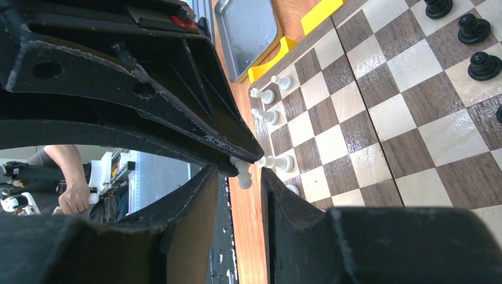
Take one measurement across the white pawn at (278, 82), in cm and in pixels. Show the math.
Actual size ~ 2.4 cm
Opposite edges: (271, 82), (292, 83)
Size in pixels = sqrt((292 - 271)**2 + (83 - 82)**2) = 21 px
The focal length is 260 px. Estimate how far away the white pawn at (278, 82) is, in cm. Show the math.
Distance = focal length * actual size / size in pixels = 260 * 2.4 / 21 = 29.7 cm
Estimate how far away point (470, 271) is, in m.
0.03
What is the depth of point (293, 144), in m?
0.28
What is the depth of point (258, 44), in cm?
38.7
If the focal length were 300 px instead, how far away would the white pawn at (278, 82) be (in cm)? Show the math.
Distance = focal length * actual size / size in pixels = 300 * 2.4 / 21 = 34.3 cm
